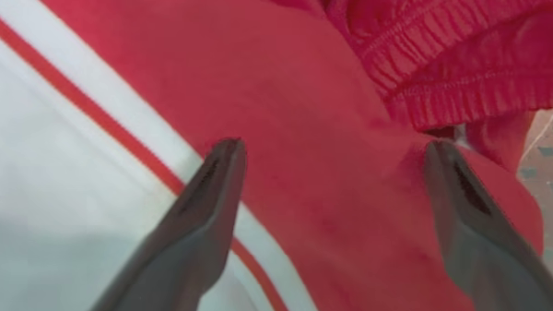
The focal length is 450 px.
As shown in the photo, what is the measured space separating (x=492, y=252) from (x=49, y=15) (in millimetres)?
102

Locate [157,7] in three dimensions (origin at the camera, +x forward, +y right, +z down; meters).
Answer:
(0.109, -0.028, -0.035)

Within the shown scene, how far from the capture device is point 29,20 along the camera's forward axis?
0.10 meters

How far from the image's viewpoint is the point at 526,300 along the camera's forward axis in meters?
0.07

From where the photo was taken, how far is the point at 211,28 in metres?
0.11

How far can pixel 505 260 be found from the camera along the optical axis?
0.07 metres

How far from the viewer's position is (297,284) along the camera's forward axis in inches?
4.93

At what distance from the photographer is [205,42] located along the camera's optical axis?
0.359 ft

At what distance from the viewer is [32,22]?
0.331 ft

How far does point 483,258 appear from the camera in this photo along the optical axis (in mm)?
75

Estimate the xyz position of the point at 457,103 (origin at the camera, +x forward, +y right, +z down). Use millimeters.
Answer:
(138, 58, -16)

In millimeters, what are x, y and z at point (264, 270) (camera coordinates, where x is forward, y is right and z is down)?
(123, -3, 31)

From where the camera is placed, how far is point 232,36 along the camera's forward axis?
0.360ft
